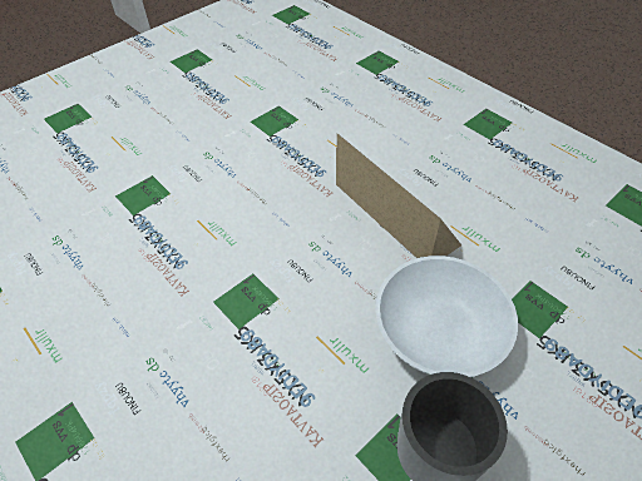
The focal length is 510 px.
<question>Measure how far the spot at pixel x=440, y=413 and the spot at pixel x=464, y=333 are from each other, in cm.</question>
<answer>6.3 centimeters</answer>
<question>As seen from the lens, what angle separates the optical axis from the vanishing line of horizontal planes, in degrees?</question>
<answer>51°</answer>
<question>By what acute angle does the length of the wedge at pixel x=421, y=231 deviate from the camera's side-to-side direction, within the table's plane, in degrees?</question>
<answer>53°</answer>
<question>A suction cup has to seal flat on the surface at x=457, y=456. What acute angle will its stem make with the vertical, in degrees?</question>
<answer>0°</answer>
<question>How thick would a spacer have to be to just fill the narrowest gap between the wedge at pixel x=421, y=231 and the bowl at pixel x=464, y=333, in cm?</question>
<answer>0.9 centimeters</answer>
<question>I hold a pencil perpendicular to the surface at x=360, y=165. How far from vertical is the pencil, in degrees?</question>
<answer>90°</answer>
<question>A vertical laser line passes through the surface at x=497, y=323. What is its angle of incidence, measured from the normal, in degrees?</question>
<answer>54°</answer>
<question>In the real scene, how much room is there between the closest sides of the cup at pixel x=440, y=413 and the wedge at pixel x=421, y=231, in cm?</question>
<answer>11.0 centimeters</answer>
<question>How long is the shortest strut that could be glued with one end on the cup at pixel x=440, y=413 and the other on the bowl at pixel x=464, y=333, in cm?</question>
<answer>0.7 centimeters</answer>
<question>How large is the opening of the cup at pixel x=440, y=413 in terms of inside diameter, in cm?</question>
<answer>4.8 centimeters</answer>
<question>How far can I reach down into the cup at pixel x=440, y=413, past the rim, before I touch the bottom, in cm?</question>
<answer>4.6 centimeters</answer>
